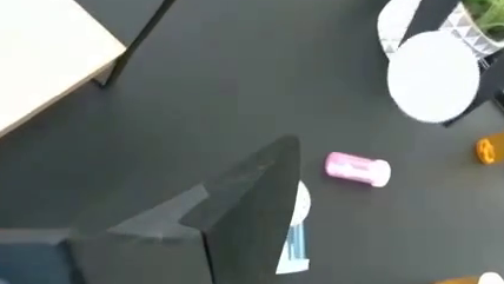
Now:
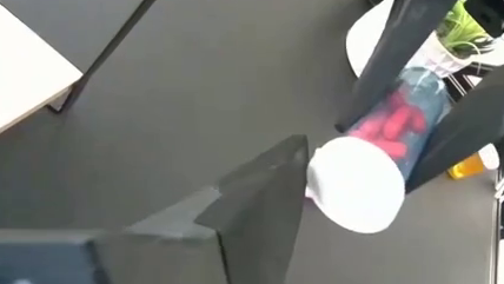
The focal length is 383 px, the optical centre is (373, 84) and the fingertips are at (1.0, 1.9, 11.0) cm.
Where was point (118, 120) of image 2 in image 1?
[158, 96]
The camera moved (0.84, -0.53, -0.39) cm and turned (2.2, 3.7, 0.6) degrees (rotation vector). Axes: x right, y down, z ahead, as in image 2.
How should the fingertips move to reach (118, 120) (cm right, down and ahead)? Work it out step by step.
Same point in image 1: (158, 96)
Lens distortion: small
Corrected for the turn = (158, 96) rotated by (-2.2, -3.7, -0.6) degrees = (124, 114)
Parallax in x = 124 - 118 = 6 px, too small to triangulate
Depth by eye ≈ 27.3 cm
Right of the camera ≈ -18.4 cm
Down from the camera ≈ 2.6 cm
Offset = (right, down, depth) - fingertips = (-18.4, 2.6, 27.3) - (1.0, 1.9, 11.0) = (-19.4, 0.7, 16.3) cm
Between the fingers? no
